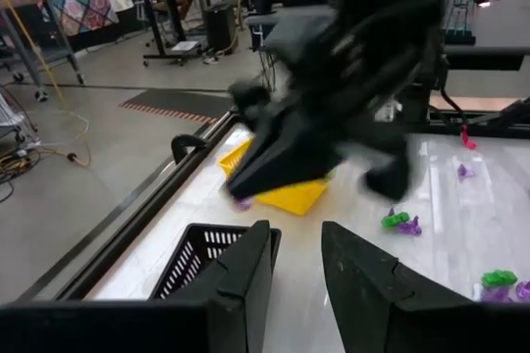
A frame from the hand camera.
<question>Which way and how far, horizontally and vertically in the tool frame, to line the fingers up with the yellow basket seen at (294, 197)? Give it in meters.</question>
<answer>right: 0.02 meters, then down: 0.11 meters</answer>
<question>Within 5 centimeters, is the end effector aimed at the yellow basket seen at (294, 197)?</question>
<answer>no</answer>
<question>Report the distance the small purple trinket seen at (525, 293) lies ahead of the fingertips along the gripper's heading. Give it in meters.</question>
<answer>0.16 meters</answer>
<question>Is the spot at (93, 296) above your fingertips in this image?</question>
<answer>no</answer>
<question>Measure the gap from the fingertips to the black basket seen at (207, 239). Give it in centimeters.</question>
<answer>28 centimeters</answer>
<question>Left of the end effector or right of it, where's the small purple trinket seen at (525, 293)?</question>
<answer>right</answer>
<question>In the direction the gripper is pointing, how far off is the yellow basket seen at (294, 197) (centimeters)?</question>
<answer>29 centimeters</answer>
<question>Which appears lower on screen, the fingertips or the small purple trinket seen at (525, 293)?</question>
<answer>the small purple trinket seen at (525, 293)</answer>
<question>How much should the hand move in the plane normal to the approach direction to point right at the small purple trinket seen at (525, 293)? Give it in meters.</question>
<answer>right: 0.25 meters, then down: 0.16 meters</answer>
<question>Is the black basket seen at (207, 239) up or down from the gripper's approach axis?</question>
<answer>down</answer>
